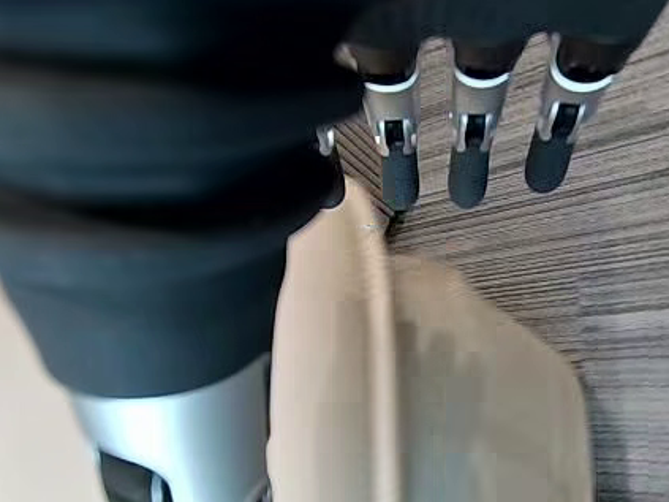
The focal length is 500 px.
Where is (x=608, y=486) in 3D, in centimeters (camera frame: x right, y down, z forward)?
(30.0, 25.8, 50.7)

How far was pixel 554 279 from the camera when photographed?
2.024 feet

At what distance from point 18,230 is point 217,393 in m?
0.03

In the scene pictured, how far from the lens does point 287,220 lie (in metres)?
0.06

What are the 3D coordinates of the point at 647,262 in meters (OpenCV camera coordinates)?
(0.366, 0.013, 0.561)

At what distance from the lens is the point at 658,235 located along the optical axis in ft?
1.85

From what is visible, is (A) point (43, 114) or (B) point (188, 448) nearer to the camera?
(A) point (43, 114)

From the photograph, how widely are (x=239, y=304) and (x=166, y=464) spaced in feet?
0.09

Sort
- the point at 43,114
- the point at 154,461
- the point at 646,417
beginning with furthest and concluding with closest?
the point at 646,417, the point at 154,461, the point at 43,114

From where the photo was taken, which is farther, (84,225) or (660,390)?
(660,390)

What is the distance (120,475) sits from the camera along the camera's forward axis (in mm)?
70

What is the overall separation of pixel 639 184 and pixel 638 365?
220 mm

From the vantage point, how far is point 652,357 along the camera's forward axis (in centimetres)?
52.5

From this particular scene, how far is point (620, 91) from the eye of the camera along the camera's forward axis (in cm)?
64.9

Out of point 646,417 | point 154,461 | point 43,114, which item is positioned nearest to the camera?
point 43,114

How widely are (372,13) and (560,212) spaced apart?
64.8 cm

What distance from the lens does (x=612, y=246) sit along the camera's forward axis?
59.0 centimetres

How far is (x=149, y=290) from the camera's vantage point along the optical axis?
5.7cm

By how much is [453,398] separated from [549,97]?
0.569 ft

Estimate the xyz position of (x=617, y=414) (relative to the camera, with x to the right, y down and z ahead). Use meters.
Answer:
(0.318, 0.182, 0.525)

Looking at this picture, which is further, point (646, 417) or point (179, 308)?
point (646, 417)

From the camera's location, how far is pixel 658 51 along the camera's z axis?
0.64 meters

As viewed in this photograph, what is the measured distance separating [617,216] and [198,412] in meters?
0.65
